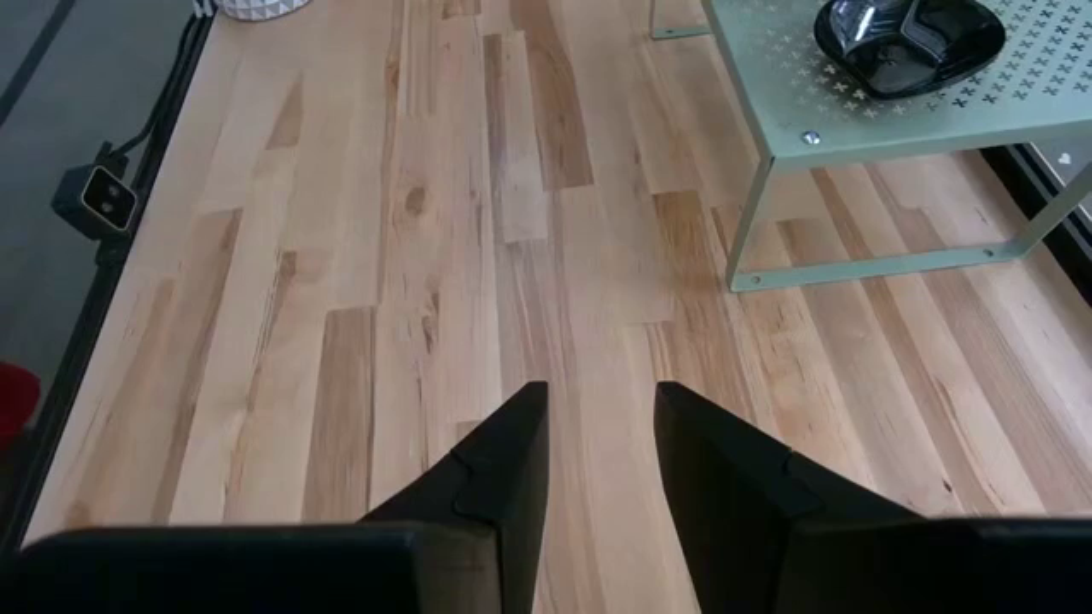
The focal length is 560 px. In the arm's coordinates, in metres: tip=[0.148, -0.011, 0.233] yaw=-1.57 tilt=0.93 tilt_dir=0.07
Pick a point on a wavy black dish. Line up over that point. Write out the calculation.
Wavy black dish: at (911, 45)
Spot straight below the gripper: (618, 567)
Gap right in the picture ≈ 0.167 m
Gap up in the picture ≈ 0.228 m
Picture right, in the arm's axes = (cos(yaw), sin(yaw)) = (cos(-1.57), sin(-1.57)) = (0.001, -1.000)
Picture up, in the arm's axes = (-sin(yaw), cos(yaw)) = (1.000, 0.001)
Move = gap right · picture right + gap up · picture up = 0.167 · (0.001, -1.000) + 0.228 · (1.000, 0.001) = (0.228, -0.167) m
Target = tip + move = (0.148, -0.011) + (0.228, -0.167) = (0.376, -0.178) m
Length of the move = √(0.228² + (-0.167)²) = 0.283 m
Lined up to begin with (within 0.02 m)? 0.283 ≥ 0.02, so no
